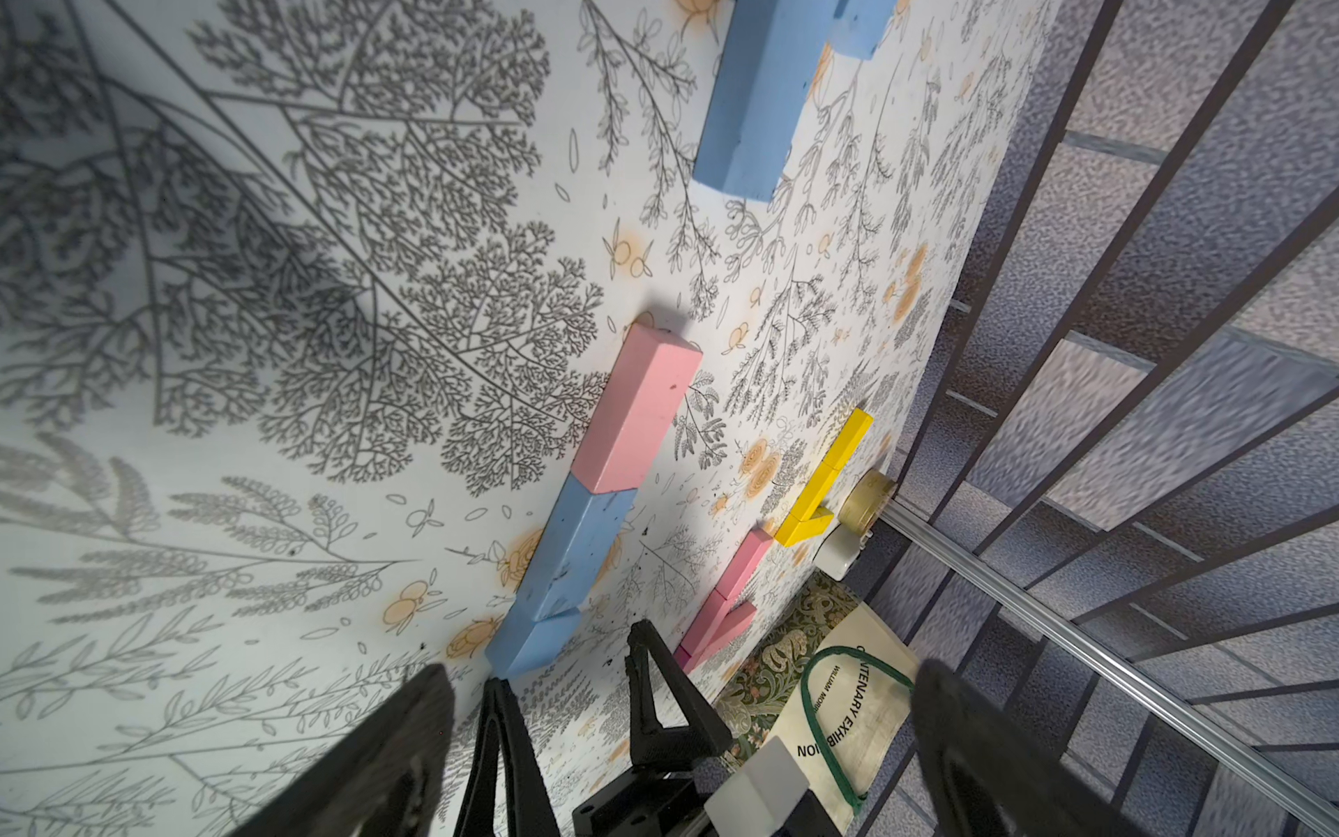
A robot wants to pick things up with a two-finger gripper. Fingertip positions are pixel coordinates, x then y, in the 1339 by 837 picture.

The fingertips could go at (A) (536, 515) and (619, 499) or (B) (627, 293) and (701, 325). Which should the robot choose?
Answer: A

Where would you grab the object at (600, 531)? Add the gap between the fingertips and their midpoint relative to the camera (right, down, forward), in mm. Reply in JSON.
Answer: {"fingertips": [[485, 559], [632, 511]], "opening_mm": 77, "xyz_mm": [-44, 46, 197]}

